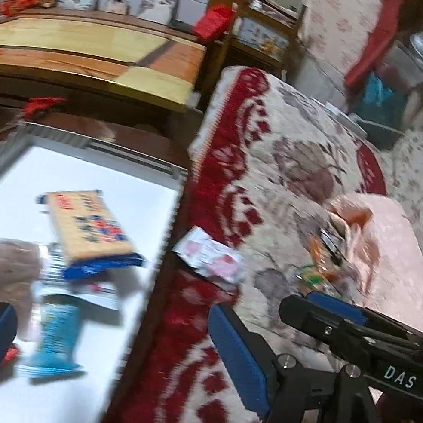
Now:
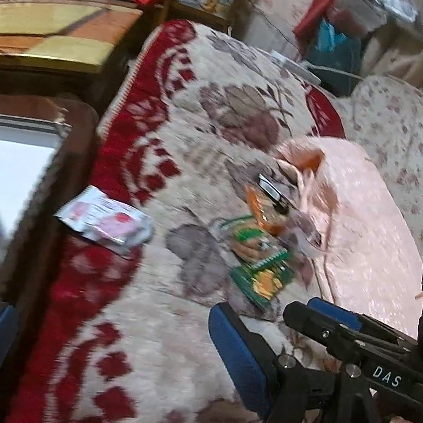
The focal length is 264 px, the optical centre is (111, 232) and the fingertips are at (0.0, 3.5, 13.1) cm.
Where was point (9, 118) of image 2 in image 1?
[123, 150]
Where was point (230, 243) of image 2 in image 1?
[298, 287]
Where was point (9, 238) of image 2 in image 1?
[155, 270]
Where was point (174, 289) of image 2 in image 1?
[262, 322]
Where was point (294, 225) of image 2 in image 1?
[346, 275]
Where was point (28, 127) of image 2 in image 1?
[143, 163]
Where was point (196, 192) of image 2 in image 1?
[275, 240]
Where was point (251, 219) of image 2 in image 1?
[314, 267]
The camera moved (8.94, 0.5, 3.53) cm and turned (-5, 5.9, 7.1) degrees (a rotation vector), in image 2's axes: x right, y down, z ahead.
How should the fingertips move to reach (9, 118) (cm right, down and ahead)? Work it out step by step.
In image 1: (123, 150)
Lens distortion: too large to triangulate
Estimated depth ~ 26.6 cm
Right of the camera ~ -11.7 cm
Down from the camera ~ -13.0 cm
Offset = (right, down, depth) - fingertips = (-11.7, -13.0, 26.6) - (0.0, 3.5, 13.1) = (-11.7, -16.5, 13.5) cm
Between the fingers? no
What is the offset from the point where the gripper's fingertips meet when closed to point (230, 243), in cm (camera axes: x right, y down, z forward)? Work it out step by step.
In image 1: (298, 287)
Lens distortion: too large to triangulate
Estimated depth ~ 27.2 cm
Right of the camera ~ 13.1 cm
Down from the camera ~ 1.2 cm
Offset = (right, down, depth) - fingertips = (13.1, 1.2, 27.2) - (0.0, 3.5, 13.1) = (13.1, -2.3, 14.1) cm
Between the fingers? no
